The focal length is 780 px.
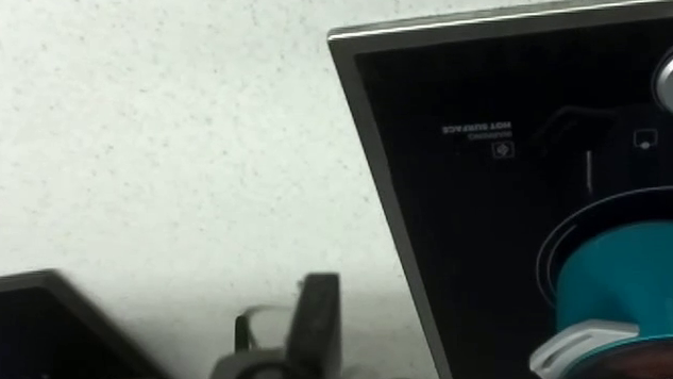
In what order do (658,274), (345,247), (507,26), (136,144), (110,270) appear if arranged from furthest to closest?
(110,270) → (345,247) → (136,144) → (658,274) → (507,26)

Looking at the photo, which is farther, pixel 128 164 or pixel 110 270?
pixel 110 270

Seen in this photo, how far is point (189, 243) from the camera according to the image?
50.8 centimetres

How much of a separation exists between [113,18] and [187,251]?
7.27 inches

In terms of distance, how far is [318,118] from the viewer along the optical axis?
405 millimetres

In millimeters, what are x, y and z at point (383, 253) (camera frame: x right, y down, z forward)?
(30, 40, 484)

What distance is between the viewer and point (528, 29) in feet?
1.09

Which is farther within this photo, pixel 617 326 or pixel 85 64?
pixel 85 64

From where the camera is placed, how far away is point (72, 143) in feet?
1.48

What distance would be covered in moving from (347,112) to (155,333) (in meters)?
0.29

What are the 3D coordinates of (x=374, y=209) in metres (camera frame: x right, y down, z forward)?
(0.023, 0.012, 0.453)

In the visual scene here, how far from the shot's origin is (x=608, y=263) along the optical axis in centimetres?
38.9

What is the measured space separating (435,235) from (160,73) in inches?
7.01

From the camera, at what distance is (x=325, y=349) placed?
12.8 centimetres

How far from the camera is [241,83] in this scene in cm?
39.5

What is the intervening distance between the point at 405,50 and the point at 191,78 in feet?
0.37

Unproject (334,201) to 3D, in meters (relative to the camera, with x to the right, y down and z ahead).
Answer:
(-0.001, 0.007, 0.454)

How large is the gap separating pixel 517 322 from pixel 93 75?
29.8 centimetres

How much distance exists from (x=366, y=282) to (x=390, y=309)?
0.03 metres

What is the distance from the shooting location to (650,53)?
0.33 m

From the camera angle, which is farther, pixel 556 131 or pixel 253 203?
pixel 253 203

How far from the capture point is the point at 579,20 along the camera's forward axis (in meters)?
0.32

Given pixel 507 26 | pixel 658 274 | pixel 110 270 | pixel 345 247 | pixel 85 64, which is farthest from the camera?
pixel 110 270
